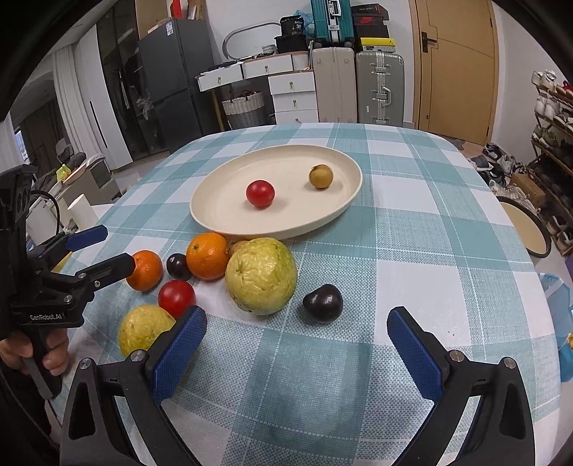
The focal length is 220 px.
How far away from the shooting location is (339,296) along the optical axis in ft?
0.454

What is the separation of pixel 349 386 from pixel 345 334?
3.7 cm

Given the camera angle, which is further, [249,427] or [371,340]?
[371,340]

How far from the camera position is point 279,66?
1.669 meters

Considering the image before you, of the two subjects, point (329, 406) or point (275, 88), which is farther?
point (275, 88)

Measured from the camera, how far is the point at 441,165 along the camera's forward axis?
30.0 cm

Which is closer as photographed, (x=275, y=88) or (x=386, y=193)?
(x=386, y=193)

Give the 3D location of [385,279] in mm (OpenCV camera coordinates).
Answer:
(80, 37, 163)

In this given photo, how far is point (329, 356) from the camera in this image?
126mm

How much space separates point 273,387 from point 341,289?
0.295ft

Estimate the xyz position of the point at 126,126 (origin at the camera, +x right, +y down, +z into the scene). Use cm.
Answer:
(-217.6, -148.3, 212.3)

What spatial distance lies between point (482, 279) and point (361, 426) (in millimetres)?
164

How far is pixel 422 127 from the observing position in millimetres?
2360

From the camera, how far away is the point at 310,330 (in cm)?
14.3

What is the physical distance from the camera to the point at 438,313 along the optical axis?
5.11 inches

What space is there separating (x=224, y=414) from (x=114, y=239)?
32.0 cm

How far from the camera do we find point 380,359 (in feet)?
0.384
